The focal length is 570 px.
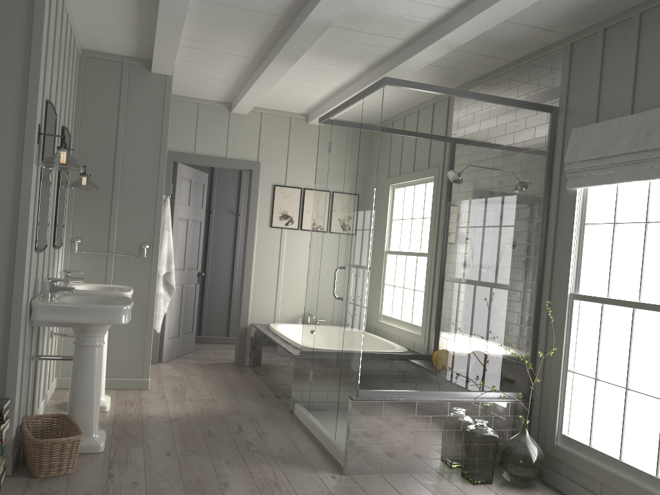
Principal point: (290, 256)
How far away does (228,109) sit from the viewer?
6.01m

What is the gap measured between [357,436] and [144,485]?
1.23 m

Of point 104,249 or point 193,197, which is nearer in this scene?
point 104,249

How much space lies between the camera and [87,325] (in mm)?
3344

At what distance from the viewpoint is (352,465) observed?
3.35 meters

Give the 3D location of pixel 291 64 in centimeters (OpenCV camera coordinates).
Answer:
(1, -144, 427)

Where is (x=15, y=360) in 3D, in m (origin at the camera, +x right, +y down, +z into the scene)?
(-1.43, 0.54, 2.96)

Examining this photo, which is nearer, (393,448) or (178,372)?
(393,448)

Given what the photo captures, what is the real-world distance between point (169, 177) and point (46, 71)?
2.75 meters

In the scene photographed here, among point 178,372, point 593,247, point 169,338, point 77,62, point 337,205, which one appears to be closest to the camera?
point 593,247

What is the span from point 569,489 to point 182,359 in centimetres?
403

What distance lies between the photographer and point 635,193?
10.2 feet

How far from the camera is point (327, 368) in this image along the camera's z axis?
12.9 feet

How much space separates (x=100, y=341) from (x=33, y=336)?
0.38m

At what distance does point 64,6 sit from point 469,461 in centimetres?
374

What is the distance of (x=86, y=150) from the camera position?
4686 mm

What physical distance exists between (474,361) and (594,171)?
133 centimetres

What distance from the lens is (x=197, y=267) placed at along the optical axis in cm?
664

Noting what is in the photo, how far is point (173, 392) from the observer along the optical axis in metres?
4.86

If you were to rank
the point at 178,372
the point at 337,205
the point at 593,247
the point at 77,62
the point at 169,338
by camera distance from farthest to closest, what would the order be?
the point at 169,338 → the point at 178,372 → the point at 77,62 → the point at 337,205 → the point at 593,247

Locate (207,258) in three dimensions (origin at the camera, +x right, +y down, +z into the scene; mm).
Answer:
(-1061, 22, 7290)

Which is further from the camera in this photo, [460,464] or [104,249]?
[104,249]

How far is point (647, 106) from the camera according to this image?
9.87ft
